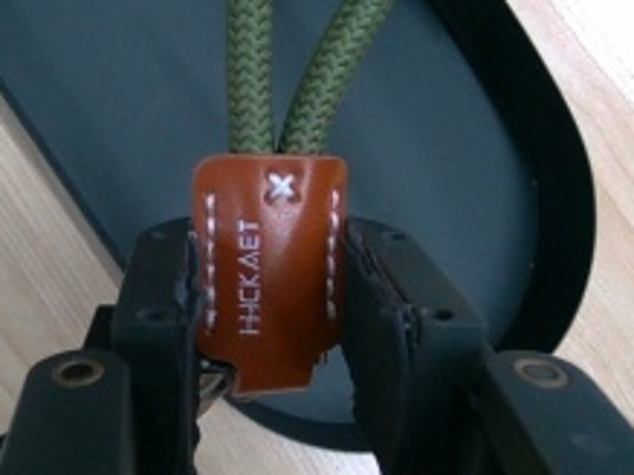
The tray at pixel x=82, y=47 is at a depth of 21.2 cm.
The point at x=461, y=169 is at a depth of 24.7 cm.
The point at x=250, y=265 is at a depth of 9.6 cm.
The point at x=369, y=105 is at a depth of 23.9 cm.
